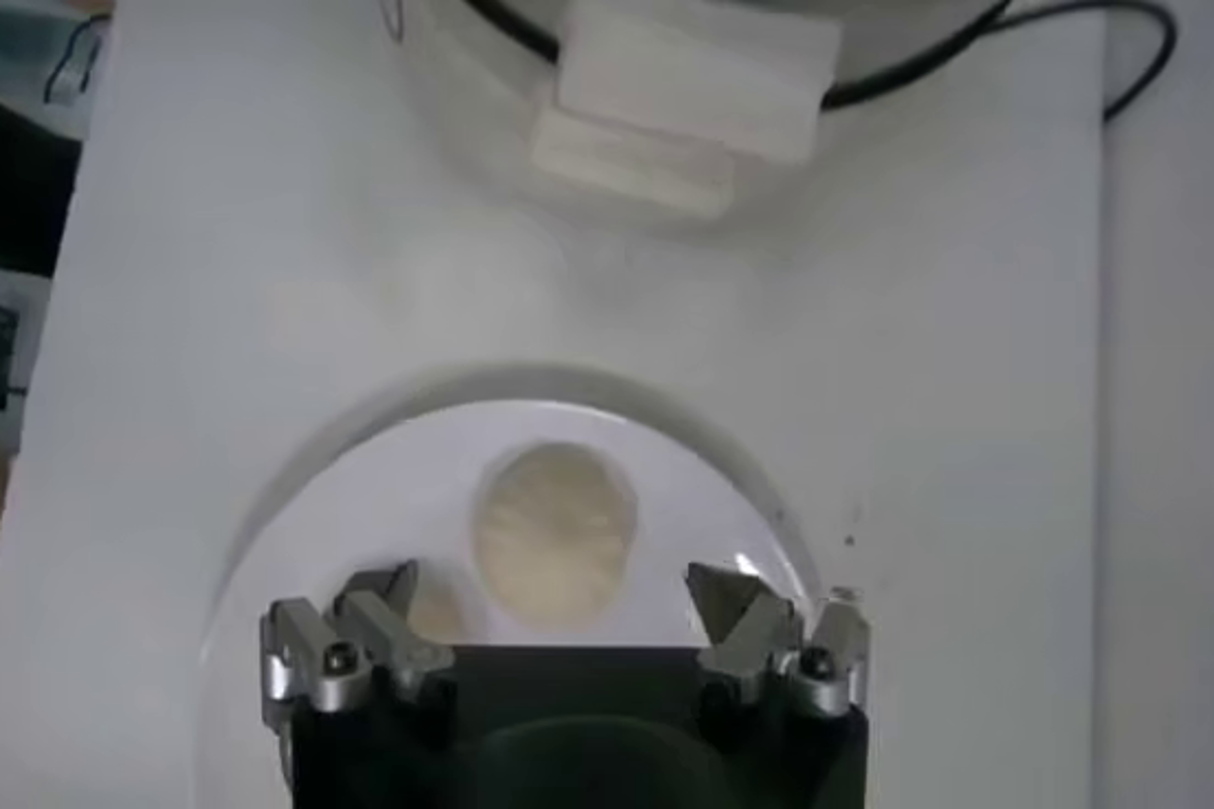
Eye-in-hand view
- Does the bun measure wider than 7 inches across? (Y/N)
- N
